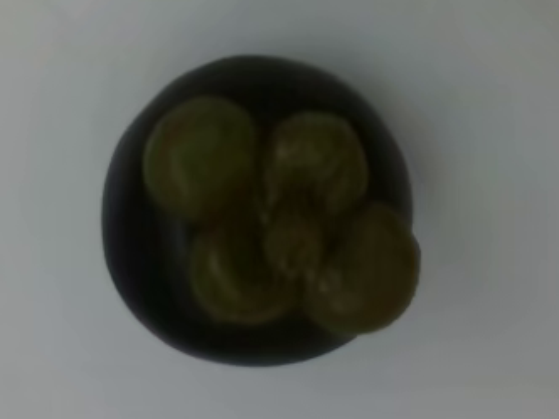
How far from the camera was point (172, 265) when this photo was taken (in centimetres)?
19.1

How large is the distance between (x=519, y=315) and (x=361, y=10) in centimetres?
8.3

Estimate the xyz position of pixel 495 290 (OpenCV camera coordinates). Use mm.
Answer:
(52, 19, 247)

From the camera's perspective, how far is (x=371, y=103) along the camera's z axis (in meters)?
0.23

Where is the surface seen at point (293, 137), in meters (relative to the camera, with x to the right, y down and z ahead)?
(0.003, -0.013, 0.188)

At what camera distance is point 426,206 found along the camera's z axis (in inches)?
9.50

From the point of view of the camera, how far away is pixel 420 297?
0.813 feet

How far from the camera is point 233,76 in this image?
204mm

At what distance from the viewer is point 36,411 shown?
0.831 feet

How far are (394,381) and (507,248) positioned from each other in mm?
43

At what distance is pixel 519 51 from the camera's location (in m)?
0.23

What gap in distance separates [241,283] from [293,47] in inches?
2.84

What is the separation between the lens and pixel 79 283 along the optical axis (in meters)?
0.24

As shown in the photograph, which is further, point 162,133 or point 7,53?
point 7,53

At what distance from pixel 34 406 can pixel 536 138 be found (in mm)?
138

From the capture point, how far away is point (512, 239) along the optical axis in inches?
9.59

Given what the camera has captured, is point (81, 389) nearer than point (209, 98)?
No

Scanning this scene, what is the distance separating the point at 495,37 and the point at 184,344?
99 mm

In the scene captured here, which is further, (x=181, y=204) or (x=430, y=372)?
(x=430, y=372)

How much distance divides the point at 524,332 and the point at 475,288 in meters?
0.02

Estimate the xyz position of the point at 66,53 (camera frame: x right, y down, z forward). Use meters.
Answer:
(-0.049, -0.036, 0.231)
